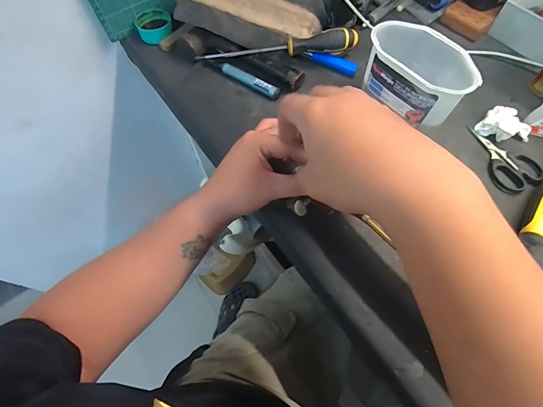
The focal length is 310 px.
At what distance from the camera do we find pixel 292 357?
0.48m

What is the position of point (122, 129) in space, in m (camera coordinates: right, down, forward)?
(-0.365, -0.181, 0.749)

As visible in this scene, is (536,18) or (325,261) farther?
(536,18)

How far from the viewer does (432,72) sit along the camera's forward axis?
0.42 meters

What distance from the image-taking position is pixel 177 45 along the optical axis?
517 mm

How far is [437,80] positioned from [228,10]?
1.082 feet

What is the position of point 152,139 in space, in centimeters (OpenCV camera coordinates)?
(-32.0, -17.3, 82.4)

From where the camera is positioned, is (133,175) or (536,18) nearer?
(536,18)

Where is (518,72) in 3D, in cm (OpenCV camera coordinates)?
(40.6, -21.6, 50.3)

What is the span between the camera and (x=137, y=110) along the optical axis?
726 millimetres

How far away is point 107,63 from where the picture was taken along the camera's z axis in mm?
586

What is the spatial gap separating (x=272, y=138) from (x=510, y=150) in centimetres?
33.4

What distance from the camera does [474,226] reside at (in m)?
0.17

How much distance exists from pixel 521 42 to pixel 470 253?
54.1 cm

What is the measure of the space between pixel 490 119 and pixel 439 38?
0.14m

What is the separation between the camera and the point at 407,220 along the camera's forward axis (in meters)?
0.18

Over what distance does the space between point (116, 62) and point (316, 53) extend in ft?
1.27

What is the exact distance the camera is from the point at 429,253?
175 mm

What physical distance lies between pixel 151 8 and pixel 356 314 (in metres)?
0.60

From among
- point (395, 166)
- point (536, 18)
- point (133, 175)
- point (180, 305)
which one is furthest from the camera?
point (180, 305)

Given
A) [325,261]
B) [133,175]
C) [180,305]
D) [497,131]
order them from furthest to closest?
[180,305] > [133,175] > [497,131] > [325,261]

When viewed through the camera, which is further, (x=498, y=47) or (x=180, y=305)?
(x=180, y=305)

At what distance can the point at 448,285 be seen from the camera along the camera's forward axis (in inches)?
6.68
